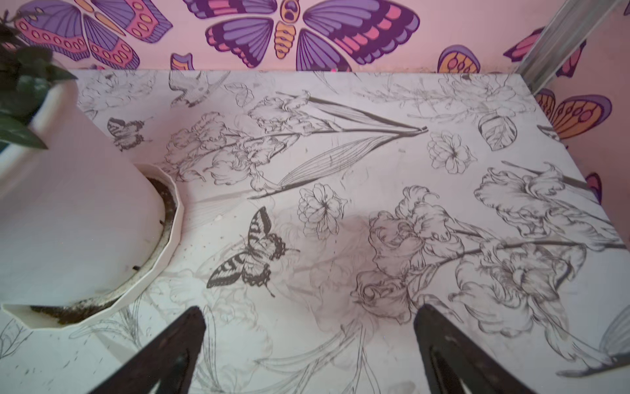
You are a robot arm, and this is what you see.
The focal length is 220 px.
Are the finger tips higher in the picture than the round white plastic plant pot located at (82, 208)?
no
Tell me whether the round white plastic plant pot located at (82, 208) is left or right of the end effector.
left
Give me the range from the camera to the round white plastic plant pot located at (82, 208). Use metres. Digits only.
0.152
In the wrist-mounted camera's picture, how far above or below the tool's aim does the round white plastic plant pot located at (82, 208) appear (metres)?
up: 0.011
